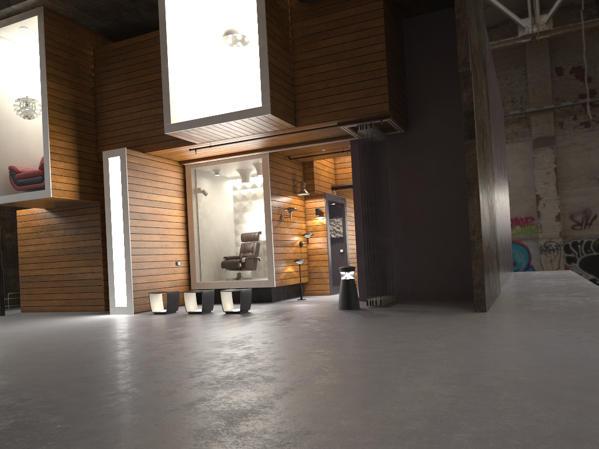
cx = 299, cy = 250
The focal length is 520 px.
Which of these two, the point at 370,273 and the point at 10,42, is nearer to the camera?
the point at 370,273

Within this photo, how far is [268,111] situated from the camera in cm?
786

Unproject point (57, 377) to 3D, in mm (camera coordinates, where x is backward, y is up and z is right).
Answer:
(-4097, -1009, -1913)

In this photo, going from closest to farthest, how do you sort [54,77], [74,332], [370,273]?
[74,332], [370,273], [54,77]

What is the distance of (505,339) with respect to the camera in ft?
15.6

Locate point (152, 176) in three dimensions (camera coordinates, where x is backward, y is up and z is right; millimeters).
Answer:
(-10241, 1454, -2897)

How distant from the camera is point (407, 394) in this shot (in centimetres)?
307

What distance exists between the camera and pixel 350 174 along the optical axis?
509 inches

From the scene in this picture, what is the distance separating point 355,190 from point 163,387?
22.3ft

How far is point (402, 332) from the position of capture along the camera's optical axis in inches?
216

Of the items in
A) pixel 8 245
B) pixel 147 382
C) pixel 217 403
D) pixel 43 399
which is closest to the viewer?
pixel 217 403

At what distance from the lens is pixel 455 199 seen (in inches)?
354

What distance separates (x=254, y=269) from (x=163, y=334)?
5.36 m

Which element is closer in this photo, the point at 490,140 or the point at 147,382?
the point at 147,382

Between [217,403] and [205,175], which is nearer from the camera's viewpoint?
[217,403]

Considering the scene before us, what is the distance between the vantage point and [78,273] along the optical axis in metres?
10.7

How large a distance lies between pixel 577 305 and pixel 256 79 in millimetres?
6736

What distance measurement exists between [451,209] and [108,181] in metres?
6.32

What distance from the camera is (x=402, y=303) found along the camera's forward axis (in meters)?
8.77

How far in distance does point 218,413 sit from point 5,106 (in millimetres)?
9929

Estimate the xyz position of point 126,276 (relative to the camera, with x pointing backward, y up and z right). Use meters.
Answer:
(-9.59, -0.48, -3.21)

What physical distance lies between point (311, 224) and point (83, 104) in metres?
5.34

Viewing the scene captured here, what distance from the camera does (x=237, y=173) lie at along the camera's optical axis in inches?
473
